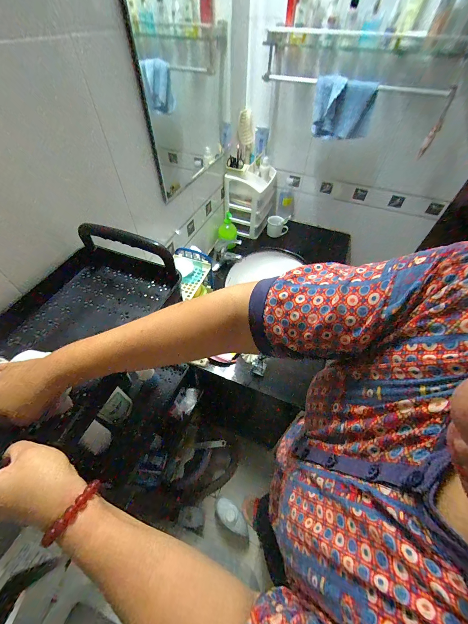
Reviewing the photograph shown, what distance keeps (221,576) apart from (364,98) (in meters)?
1.198

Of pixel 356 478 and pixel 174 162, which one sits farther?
pixel 174 162

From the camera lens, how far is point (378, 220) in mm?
1126

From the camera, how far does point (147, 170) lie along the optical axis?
0.937m

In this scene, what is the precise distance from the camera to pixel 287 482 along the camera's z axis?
12.10 inches

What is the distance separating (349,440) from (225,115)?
1.300 metres

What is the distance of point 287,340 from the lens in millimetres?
268

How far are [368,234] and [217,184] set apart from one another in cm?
74.7

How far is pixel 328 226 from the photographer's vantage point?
1265mm

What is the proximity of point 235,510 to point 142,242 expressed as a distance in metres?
1.074

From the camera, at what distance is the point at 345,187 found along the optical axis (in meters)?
1.101

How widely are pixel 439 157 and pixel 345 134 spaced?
33.7 cm

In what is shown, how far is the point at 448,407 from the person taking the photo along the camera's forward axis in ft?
0.582

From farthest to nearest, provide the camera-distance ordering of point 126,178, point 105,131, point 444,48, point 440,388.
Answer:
1. point 126,178
2. point 105,131
3. point 444,48
4. point 440,388

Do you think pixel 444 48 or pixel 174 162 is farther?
pixel 174 162

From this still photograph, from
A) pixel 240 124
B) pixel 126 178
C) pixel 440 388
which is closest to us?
pixel 440 388

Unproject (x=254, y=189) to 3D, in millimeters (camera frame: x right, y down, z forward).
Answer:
(90, -532, 1071)

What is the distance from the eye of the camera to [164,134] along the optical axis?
1.214 m

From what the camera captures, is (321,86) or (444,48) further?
(321,86)

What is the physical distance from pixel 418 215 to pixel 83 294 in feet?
4.121

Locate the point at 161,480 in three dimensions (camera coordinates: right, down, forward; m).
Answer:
(-0.298, 0.696, 1.017)

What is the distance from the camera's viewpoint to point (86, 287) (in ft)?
1.554

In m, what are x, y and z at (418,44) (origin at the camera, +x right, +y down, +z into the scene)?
(0.483, -0.700, 0.645)
